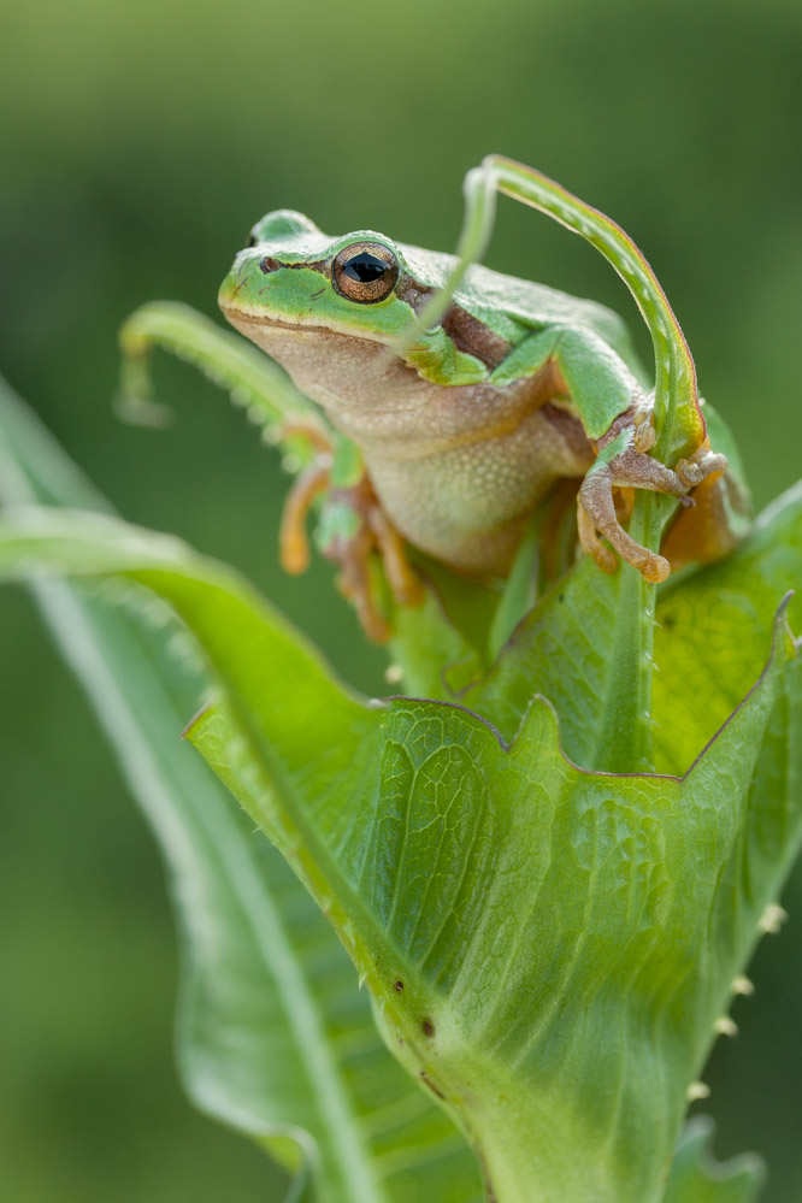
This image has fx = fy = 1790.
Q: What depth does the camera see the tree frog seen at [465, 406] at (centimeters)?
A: 12.1 cm.
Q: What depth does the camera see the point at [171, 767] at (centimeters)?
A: 14.2 cm.
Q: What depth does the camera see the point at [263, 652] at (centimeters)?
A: 9.3 cm.
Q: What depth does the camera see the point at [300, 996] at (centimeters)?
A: 13.9 cm.
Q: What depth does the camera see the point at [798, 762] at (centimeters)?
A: 11.2 cm.
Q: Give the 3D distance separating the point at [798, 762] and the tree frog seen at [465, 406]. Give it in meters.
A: 0.032 m.
